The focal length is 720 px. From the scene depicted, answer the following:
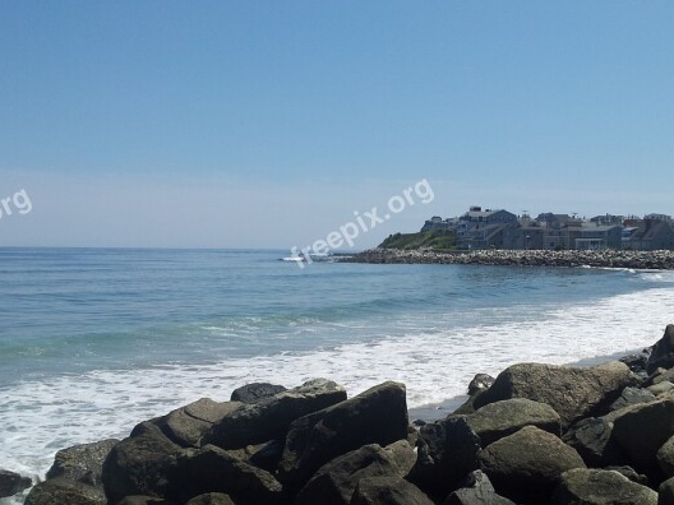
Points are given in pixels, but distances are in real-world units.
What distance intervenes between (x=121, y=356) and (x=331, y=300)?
1767 cm

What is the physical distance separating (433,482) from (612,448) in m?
1.53

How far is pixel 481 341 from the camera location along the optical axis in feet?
61.7

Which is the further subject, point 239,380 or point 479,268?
point 479,268

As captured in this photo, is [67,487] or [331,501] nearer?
[331,501]

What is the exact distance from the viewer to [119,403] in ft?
38.6

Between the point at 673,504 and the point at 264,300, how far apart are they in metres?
30.3

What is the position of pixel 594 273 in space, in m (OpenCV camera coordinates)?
(23.36, 1.92, 63.55)

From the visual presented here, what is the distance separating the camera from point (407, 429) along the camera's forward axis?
23.1ft

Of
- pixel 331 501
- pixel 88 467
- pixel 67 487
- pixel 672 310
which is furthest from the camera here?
pixel 672 310

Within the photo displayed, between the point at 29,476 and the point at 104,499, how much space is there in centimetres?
190

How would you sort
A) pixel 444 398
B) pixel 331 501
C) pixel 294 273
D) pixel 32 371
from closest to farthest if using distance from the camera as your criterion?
pixel 331 501
pixel 444 398
pixel 32 371
pixel 294 273

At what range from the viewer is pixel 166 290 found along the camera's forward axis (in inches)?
1567

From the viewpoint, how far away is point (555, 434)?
641 centimetres

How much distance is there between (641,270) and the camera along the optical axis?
6856 cm

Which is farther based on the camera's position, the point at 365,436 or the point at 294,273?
the point at 294,273

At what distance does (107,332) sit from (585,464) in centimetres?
1773

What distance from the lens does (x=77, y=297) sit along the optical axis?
112 feet

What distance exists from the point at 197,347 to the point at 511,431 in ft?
42.6

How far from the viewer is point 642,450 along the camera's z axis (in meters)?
5.58

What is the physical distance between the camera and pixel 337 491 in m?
5.63

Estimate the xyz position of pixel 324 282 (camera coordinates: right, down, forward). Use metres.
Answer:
(-0.82, 2.14, 50.83)

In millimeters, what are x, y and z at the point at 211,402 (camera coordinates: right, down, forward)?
(-1475, 1774, 8561)
